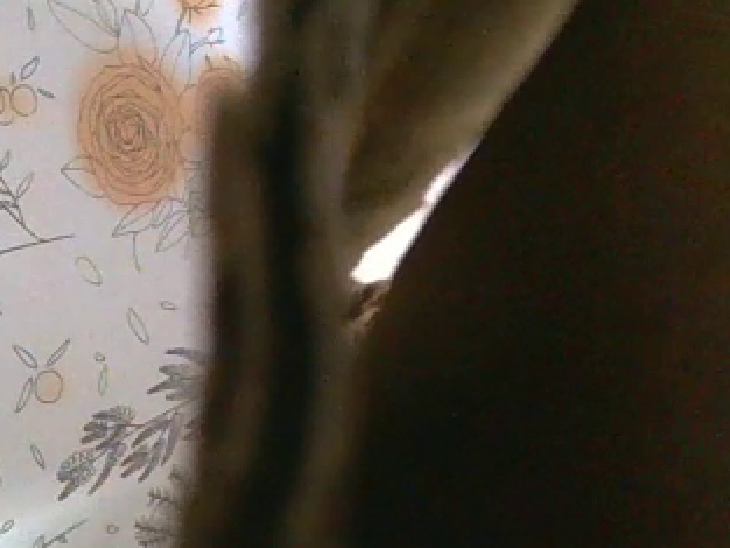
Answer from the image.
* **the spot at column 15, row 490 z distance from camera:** 0.231 m
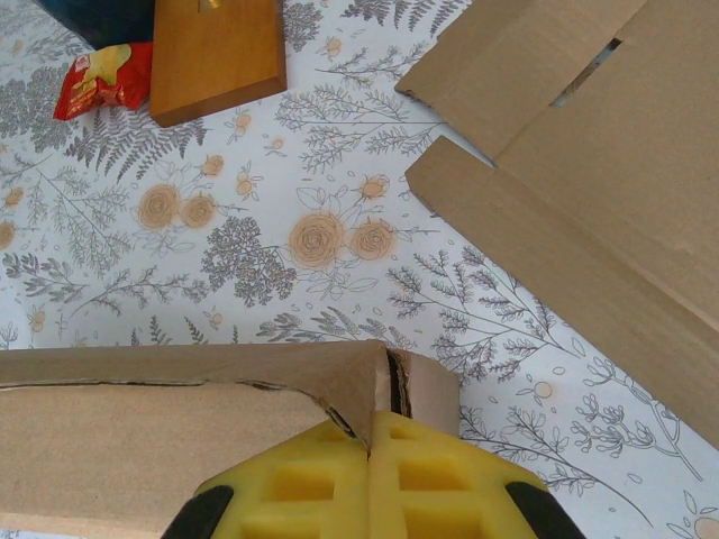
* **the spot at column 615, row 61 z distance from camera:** 0.269 m
